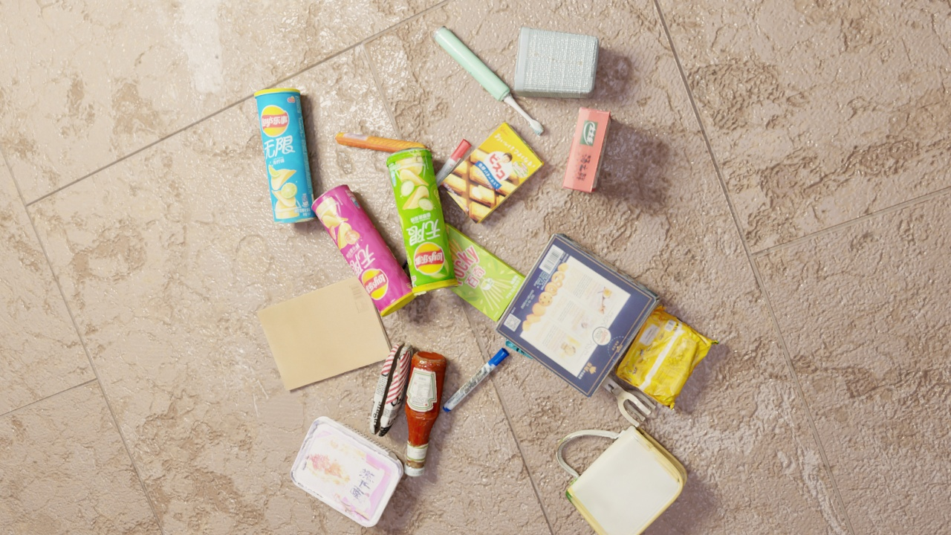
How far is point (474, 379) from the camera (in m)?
1.101
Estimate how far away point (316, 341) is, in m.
1.153
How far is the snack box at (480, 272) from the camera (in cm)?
108.0
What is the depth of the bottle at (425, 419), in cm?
111.5
